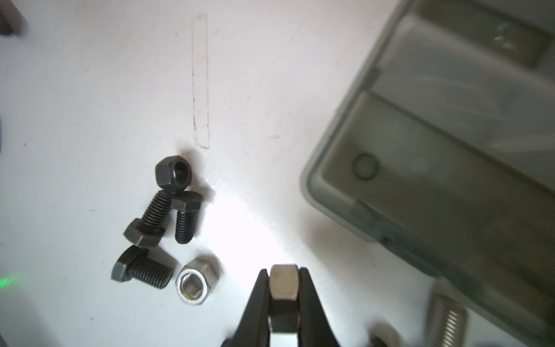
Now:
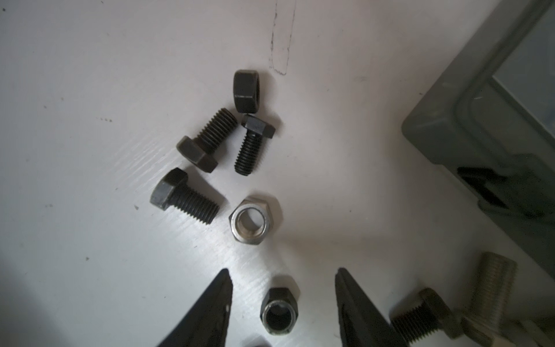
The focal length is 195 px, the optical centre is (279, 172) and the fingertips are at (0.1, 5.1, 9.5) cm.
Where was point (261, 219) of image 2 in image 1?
[201, 280]
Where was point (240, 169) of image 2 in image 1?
[179, 240]
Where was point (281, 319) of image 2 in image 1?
out of view
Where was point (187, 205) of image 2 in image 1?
[141, 276]
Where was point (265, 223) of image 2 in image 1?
[204, 284]
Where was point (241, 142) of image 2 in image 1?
[176, 217]
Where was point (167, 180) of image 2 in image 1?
[120, 260]
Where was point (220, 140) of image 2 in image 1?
[160, 218]
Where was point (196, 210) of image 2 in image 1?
[149, 278]
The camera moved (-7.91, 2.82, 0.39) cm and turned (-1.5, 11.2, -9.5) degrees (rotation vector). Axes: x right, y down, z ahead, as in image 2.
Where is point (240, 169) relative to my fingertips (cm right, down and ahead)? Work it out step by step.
Same point in image 1: (179, 240)
Lens distortion: small
Corrected for the turn = (179, 240) rotated by (1.5, -11.2, 9.5) degrees = (115, 220)
Parallax in x = 115 − 240 = -125 px
Pixels from centre = 115 − 279 = -164 px
Depth = (focal length × move right − pixels from centre × move ahead) / parallax = (195 × (-7.91) − (-164) × 0.39) / (-125) = (-1542.45 − (-63.96)) / (-125) = -1478.49 / (-125) = 11.8 cm
Right of the camera = (x − centre x) × depth / focal length = (240 − 279) × 11.8 / 195 = -2.4 cm
Down from the camera = (y − centre y) × depth / focal length = (169 − 172) × 11.8 / 195 = -0.2 cm
Offset = (right, down, depth) − fingertips = (-2.4, -0.2, 11.8) − (0.1, 5.1, 9.5) = (-2.5, -5.3, 2.3) cm
Is that point where the fingertips would close? no
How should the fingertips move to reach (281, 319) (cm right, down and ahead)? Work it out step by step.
Same point in image 1: out of view, so can't triangulate
Depth ≈ 11.9 cm
Right of the camera ≈ 0.1 cm
Down from the camera ≈ 8.4 cm
Offset = (right, down, depth) − fingertips = (0.1, 8.4, 11.9) − (0.1, 5.1, 9.5) = (0.0, 3.3, 2.4) cm
Is that point where the fingertips would close? no
